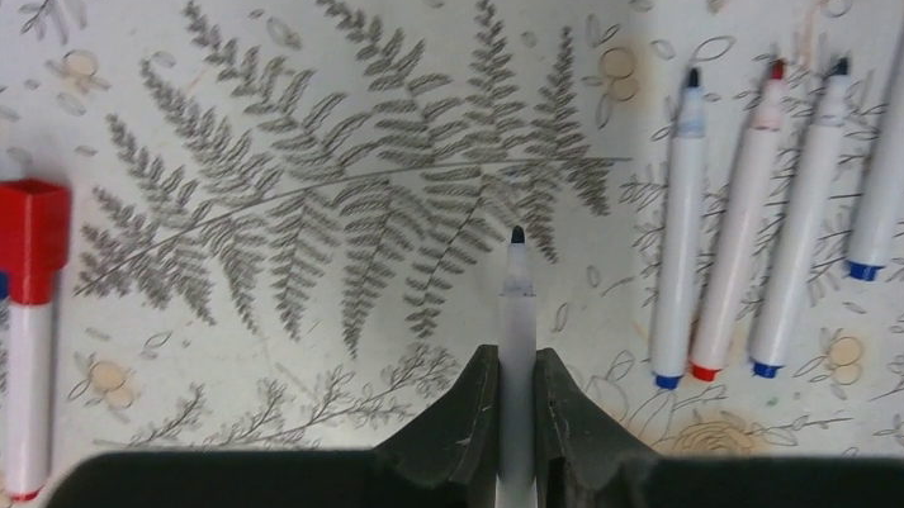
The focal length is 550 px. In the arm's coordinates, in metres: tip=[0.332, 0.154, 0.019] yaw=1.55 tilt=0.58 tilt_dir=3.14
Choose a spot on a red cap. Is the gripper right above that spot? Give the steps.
Red cap: pixel (28, 204)
Where the gripper would land: (518, 361)
Gap right in the picture ~ -0.127 m
Gap up in the picture ~ 0.044 m
Picture right, in the arm's axes = (cos(yaw), sin(yaw)) = (cos(1.55), sin(1.55)) = (0.021, 1.000)
Picture up, in the arm's axes = (-sin(yaw), cos(yaw)) = (-1.000, 0.021)
Move = gap right * picture right + gap up * picture up = -0.127 * (0.021, 1.000) + 0.044 * (-1.000, 0.021) = (-0.047, -0.126) m
Goal = tip + move = (0.332, 0.154) + (-0.047, -0.126) = (0.285, 0.028) m
Distance to move = sqrt((-0.047)**2 + (-0.126)**2) = 0.134 m
Lined up (within 0.02 m)? 0.134 >= 0.02, so no
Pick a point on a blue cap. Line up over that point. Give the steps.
Blue cap: pixel (861, 271)
Where the gripper would land: (518, 361)
Gap right in the picture ~ 0.095 m
Gap up in the picture ~ 0.022 m
Picture right, in the arm's axes = (cos(yaw), sin(yaw)) = (cos(1.55), sin(1.55)) = (0.021, 1.000)
Picture up, in the arm's axes = (-sin(yaw), cos(yaw)) = (-1.000, 0.021)
Move = gap right * picture right + gap up * picture up = 0.095 * (0.021, 1.000) + 0.022 * (-1.000, 0.021) = (-0.020, 0.095) m
Goal = tip + move = (0.332, 0.154) + (-0.020, 0.095) = (0.312, 0.249) m
Distance to move = sqrt((-0.020)**2 + 0.095**2) = 0.097 m
Lined up already (within 0.02 m)? 0.097 >= 0.02, so no
